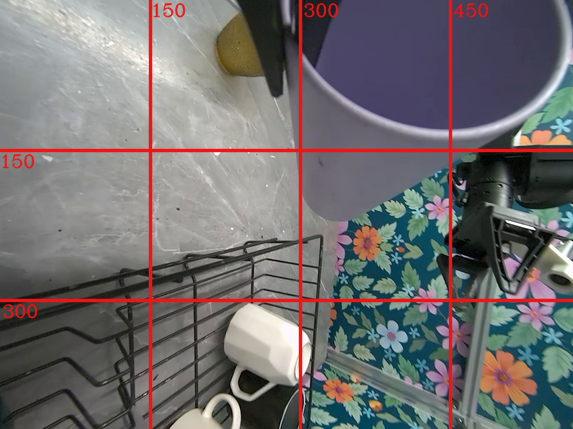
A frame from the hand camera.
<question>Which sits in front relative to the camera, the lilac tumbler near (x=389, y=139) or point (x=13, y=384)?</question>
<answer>the lilac tumbler near (x=389, y=139)</answer>
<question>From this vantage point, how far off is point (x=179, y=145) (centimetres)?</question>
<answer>29.9 cm</answer>
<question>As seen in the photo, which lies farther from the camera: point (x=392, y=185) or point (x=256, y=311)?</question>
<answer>point (x=256, y=311)</answer>
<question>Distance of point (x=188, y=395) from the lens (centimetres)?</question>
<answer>33.5 cm</answer>
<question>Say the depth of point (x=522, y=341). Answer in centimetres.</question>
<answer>56.5 cm</answer>
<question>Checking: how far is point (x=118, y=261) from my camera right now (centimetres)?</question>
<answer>25.4 cm</answer>
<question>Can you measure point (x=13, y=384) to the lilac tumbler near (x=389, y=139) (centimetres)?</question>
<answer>32.2 cm</answer>
